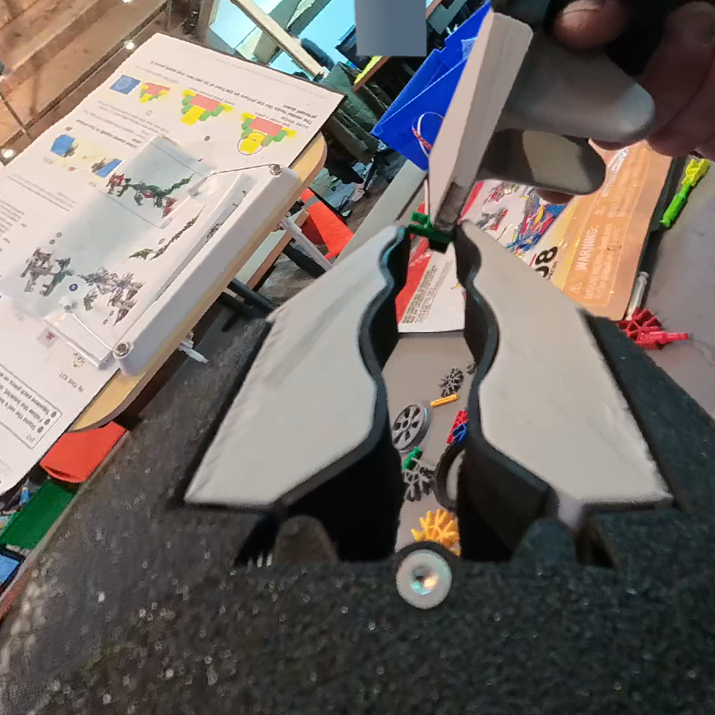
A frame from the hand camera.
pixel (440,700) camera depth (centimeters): 4.8
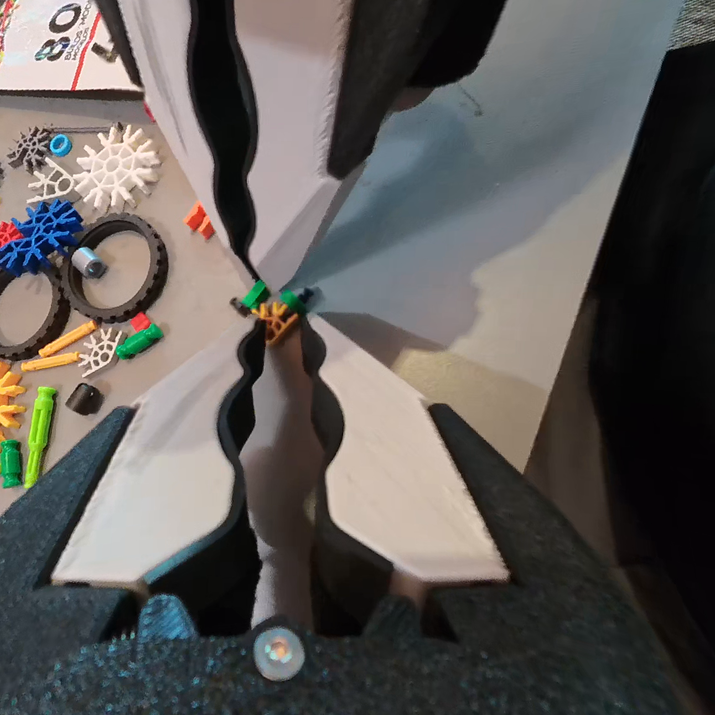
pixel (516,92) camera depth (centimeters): 16.7
